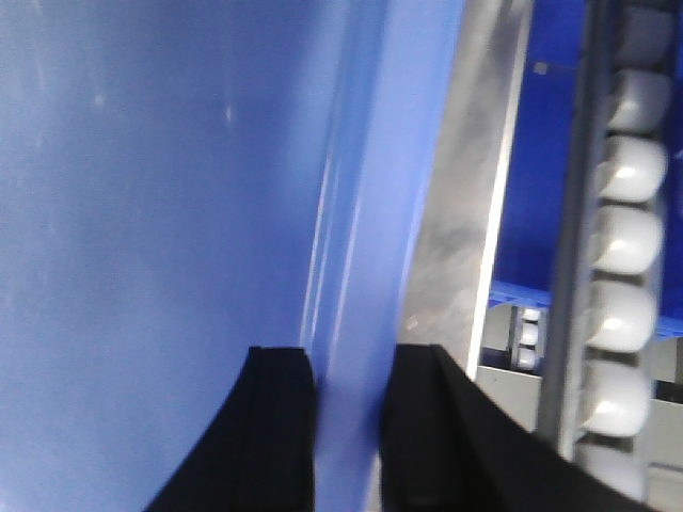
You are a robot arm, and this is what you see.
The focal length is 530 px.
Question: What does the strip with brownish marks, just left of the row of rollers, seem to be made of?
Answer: It seems to be made of metal.

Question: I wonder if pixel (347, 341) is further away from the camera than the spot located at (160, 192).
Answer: No

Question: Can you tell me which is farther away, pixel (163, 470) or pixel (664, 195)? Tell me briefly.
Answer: That's pixel (664, 195).

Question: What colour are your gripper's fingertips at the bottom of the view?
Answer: Black

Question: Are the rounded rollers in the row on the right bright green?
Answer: No, the rounded rollers on the right are white.

